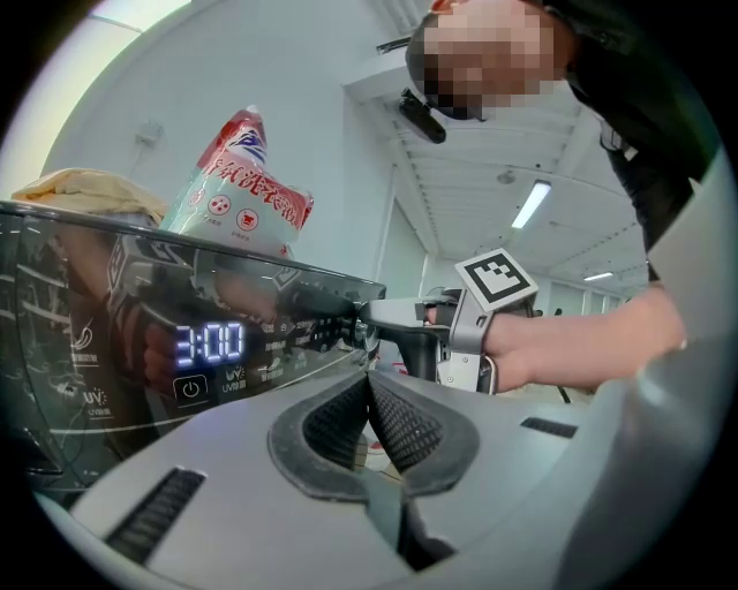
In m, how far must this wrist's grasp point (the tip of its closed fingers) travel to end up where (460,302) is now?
0.096

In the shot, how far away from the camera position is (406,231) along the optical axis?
3.088m

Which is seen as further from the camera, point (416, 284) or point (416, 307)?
point (416, 284)

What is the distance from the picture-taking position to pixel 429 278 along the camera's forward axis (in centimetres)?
484.6

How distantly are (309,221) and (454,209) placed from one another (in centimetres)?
285.3

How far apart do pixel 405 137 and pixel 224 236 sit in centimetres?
229.2

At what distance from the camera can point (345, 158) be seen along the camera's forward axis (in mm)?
1124

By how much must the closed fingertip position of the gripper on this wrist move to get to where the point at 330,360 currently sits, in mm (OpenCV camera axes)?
(-50, 23, 73)

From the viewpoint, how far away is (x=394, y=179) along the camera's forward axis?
6.209ft

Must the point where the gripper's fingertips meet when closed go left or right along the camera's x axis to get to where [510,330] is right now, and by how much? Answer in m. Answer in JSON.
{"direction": "right", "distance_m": 0.116}

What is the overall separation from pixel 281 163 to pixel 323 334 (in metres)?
1.001

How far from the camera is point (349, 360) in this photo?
0.714 ft

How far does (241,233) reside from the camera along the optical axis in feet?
0.503

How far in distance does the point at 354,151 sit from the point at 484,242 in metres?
3.910

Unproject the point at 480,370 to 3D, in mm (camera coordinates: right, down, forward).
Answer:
(104, 74, 138)

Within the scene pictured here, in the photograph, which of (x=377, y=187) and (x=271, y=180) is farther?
(x=377, y=187)

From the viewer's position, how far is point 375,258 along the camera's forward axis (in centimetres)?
188.7

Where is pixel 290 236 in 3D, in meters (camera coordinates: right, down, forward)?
(-0.100, -0.070, 0.206)

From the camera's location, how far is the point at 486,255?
166 millimetres

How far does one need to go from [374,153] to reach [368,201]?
50.4 cm

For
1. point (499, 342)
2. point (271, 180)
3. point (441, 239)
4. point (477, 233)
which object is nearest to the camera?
point (499, 342)

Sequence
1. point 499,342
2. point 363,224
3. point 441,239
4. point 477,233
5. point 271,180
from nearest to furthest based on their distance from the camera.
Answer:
point 499,342, point 271,180, point 363,224, point 477,233, point 441,239

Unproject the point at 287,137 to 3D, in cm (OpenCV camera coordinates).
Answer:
(-43.6, -83.5, 70.3)

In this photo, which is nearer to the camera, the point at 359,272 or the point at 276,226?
the point at 276,226

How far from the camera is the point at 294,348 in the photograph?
0.138 meters

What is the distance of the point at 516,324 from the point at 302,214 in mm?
295

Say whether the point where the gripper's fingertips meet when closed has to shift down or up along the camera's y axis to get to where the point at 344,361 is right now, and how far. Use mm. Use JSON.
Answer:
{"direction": "down", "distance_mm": 34}
